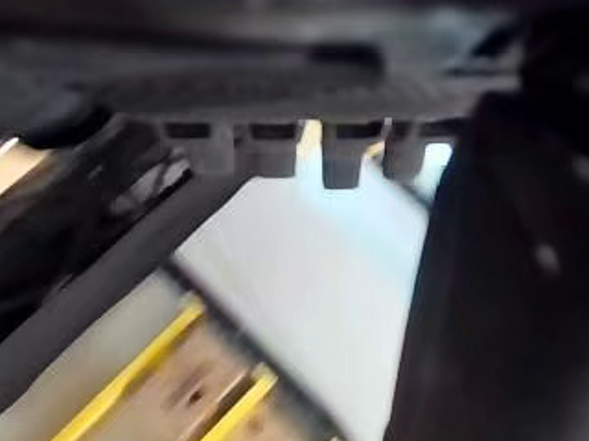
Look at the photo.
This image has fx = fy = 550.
At what distance from the camera does the point at <284, 85> appear (cm)? Answer: 6.5
From the camera, how far is the point at <311, 113> (cm)? Answer: 7.6
How far do you reckon the point at <405, 370> is from the point at <466, 243> (cm)? Answer: 2.0
